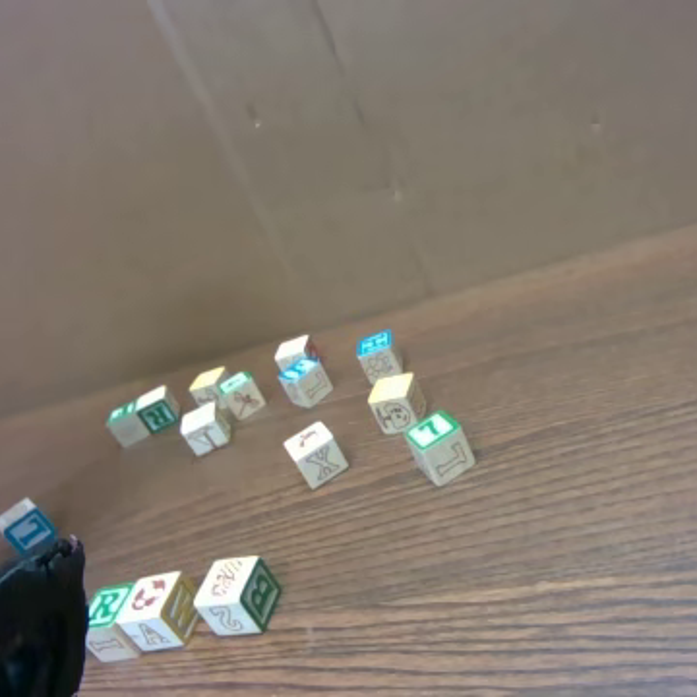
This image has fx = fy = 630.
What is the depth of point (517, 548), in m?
0.327
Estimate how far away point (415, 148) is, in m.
0.574
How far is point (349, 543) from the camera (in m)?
0.380
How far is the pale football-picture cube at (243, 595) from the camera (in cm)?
34.2
